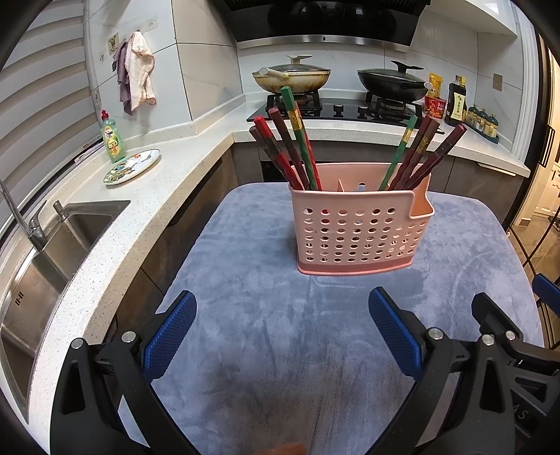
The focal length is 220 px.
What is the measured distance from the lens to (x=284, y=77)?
612mm

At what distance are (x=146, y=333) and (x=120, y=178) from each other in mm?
602

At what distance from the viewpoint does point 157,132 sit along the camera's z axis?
2.161 feet

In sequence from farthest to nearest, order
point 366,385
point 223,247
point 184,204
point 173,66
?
point 173,66 > point 184,204 > point 223,247 > point 366,385

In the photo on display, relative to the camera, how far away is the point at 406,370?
0.187 ft

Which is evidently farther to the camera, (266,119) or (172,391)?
(266,119)

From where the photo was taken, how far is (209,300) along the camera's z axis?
28.9cm

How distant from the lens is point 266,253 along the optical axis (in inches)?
13.57

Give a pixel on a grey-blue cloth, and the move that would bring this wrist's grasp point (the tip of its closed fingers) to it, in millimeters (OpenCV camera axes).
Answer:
[280, 336], offset (0, 101, 111)

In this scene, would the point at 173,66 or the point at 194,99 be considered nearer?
the point at 173,66

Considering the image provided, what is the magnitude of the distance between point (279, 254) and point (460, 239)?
34.7cm

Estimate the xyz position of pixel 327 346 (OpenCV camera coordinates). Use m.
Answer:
(0.056, 0.143, 0.225)

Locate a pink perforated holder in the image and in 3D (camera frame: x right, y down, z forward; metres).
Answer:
[361, 231], at (0.094, 0.005, 0.240)

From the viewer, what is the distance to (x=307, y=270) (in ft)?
1.009

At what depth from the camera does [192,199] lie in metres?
0.465

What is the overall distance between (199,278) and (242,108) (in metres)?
0.892

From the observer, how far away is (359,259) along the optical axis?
27.5cm

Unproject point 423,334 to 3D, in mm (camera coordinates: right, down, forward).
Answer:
(55, 41, 62)

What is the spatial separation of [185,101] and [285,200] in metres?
0.510

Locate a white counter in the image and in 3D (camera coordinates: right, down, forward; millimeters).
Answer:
(175, 165), at (-273, -161, 495)
